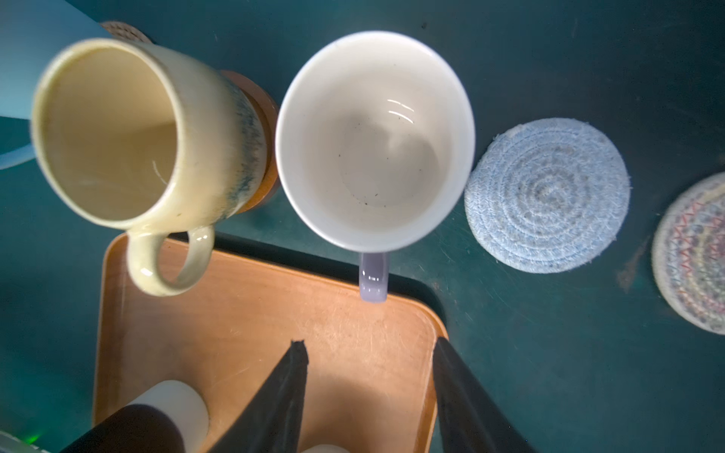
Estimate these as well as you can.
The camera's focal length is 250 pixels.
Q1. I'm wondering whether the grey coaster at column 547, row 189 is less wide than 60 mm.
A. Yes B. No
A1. B. No

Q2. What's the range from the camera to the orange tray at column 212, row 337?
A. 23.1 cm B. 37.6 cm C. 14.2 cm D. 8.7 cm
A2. A. 23.1 cm

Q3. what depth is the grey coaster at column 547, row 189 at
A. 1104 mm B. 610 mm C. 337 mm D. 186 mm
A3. D. 186 mm

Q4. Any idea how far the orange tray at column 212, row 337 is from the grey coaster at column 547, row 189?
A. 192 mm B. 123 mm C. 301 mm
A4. C. 301 mm

